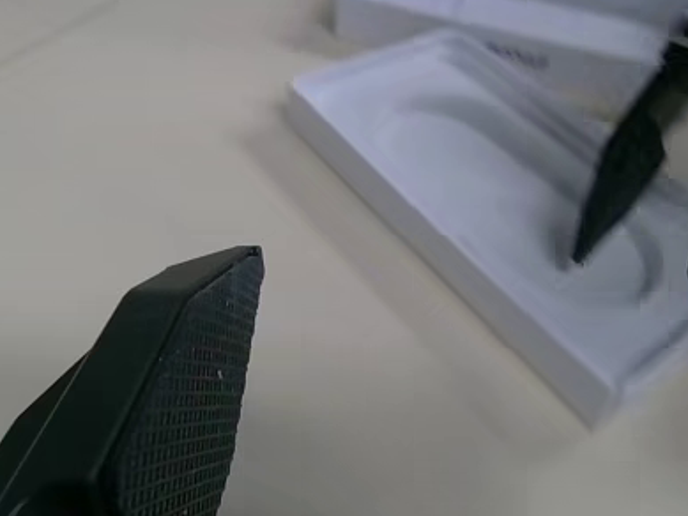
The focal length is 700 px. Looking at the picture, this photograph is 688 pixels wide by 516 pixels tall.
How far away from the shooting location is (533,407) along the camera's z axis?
198 mm

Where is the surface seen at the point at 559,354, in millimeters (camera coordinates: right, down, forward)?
(63, 28, 201)

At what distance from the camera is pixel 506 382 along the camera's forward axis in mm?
203

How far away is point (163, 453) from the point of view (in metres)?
0.069

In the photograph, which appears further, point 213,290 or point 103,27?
point 103,27

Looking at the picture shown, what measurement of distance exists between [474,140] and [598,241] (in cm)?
6.9

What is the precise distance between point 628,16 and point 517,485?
0.881 ft

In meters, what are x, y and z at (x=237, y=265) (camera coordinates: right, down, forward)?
(-0.014, 0.001, 0.095)

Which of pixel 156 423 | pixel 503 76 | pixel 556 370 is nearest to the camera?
pixel 156 423

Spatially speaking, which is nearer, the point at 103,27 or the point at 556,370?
the point at 556,370

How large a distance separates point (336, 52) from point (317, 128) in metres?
0.068

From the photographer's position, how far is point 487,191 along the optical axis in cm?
25.5

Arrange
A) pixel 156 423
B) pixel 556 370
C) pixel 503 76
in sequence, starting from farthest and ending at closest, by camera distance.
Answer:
pixel 503 76 > pixel 556 370 > pixel 156 423

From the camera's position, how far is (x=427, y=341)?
211 millimetres

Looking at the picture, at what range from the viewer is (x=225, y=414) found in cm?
8.8

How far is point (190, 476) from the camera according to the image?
0.076 m

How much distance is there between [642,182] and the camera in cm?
23.1

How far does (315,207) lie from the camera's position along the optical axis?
9.66 inches

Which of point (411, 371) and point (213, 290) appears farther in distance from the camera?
point (411, 371)

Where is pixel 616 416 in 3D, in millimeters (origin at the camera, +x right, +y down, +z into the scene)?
(78, 46, 198)

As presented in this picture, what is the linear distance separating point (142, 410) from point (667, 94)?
0.217m

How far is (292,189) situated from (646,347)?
129 millimetres

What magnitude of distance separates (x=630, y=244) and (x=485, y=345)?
0.237 ft
